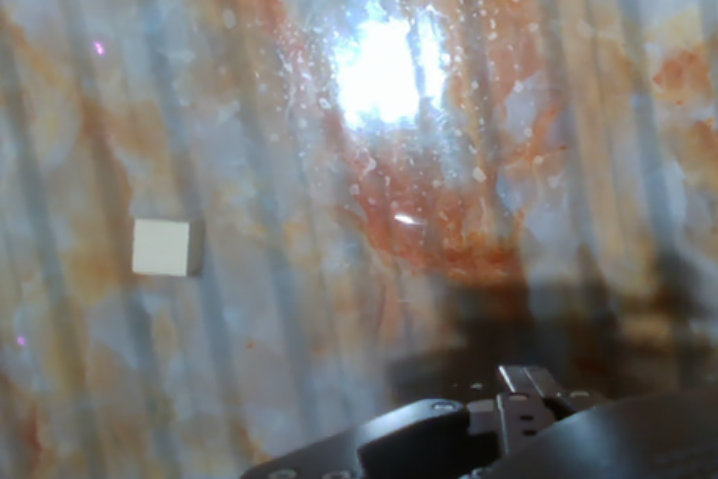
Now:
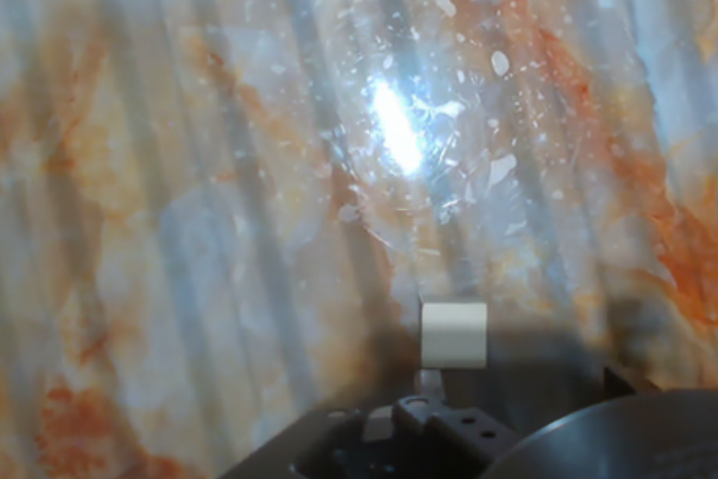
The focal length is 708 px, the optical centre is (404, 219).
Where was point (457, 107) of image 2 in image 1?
[192, 57]
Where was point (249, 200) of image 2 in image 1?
[13, 124]
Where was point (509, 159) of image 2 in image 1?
[234, 104]
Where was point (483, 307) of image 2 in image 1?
[186, 226]
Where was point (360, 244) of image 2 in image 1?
[105, 168]
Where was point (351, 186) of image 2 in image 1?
[99, 118]
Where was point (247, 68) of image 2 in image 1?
[15, 12]
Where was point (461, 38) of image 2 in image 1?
out of view
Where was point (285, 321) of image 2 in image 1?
[41, 227]
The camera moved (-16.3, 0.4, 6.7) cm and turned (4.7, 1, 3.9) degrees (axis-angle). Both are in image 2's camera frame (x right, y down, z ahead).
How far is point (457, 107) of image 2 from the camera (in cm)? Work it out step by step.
Same point in image 1: (192, 57)
Lens distortion: small
With the camera's turn undone = (192, 57) rotated by (-4.7, -1, -3.9) degrees = (173, 131)
Shift in x = 173 - 457 = -284 px
Pixels from centre = 173 - 404 = -231 px
Depth = (focal length * move right - pixels from centre * move ahead) / shift = (708 * (-16.3) - (-231) * 6.7) / (-284) = (-11540.4 - (-1547.7)) / (-284) = -9992.7 / (-284) = 35.2 cm
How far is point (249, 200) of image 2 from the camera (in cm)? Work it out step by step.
Same point in image 1: (13, 124)
Lens distortion: small
With the camera's turn undone = (13, 124) rotated by (-4.7, -1, -3.9) degrees = (-4, 209)
Shift in x = -4 - 249 = -253 px
Pixels from centre = -4 - 404 = -408 px
Depth = (focal length * move right - pixels from centre * move ahead) / shift = (708 * (-16.3) - (-408) * 6.7) / (-253) = (-11540.4 - (-2733.6)) / (-253) = -8806.8 / (-253) = 34.8 cm
